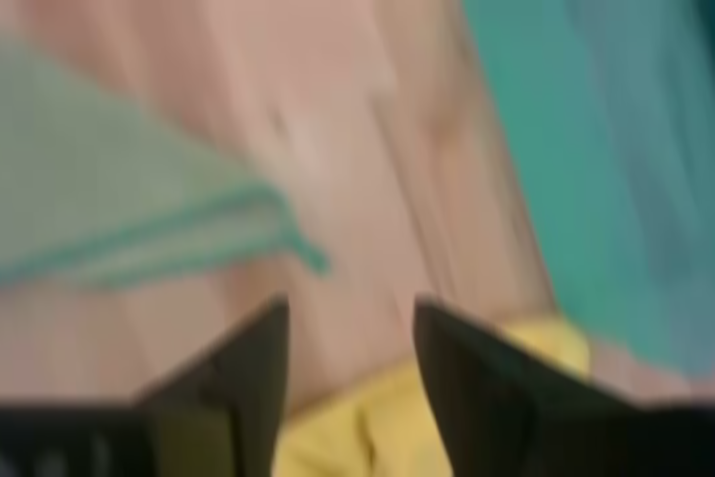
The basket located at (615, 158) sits 10.5 inches from the camera.
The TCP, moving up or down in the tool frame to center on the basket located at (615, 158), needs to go 0.4 inches up.
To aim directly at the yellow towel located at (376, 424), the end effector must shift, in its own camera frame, down.
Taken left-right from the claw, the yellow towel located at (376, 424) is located 0.9 inches right.
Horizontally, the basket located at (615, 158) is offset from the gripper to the right.
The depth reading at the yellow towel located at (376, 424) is 8.7 inches.
